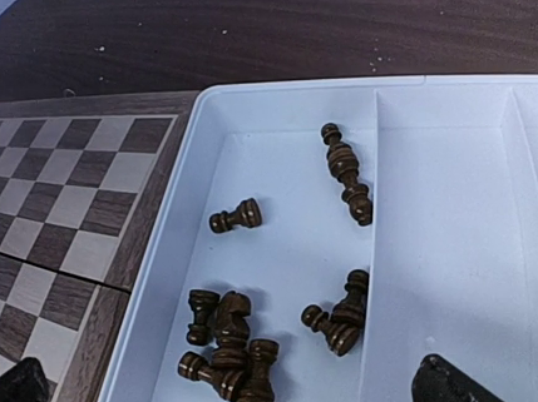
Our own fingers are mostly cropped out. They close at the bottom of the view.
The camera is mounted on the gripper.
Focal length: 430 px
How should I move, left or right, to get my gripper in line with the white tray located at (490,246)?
right
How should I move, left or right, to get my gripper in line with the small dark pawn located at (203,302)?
left
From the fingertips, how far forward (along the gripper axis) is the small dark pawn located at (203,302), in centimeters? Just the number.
9
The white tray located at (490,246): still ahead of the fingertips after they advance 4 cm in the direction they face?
yes
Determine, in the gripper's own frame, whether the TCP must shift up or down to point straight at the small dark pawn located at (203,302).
down
